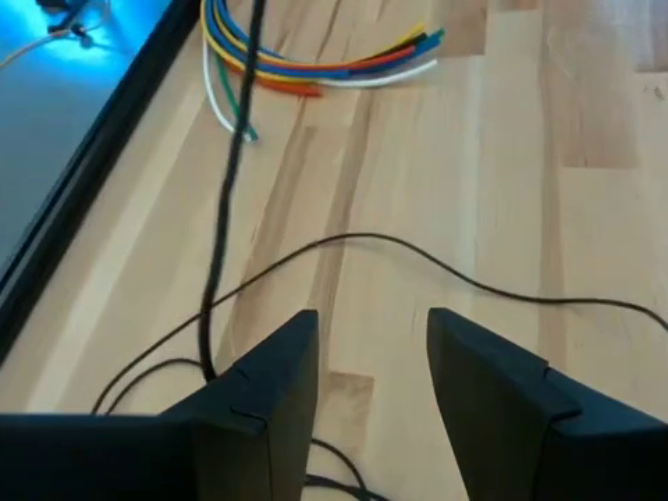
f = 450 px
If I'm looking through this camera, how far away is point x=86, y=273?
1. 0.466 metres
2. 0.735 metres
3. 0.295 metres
3
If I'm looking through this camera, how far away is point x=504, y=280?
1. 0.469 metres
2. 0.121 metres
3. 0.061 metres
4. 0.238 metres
4
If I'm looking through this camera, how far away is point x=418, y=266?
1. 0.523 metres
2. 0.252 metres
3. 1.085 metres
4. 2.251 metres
2
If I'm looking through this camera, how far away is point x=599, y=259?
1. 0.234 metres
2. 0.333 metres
1
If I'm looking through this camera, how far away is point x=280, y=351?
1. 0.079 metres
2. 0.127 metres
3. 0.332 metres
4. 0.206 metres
1
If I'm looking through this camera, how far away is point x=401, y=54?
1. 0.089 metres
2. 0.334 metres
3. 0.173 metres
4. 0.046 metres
2
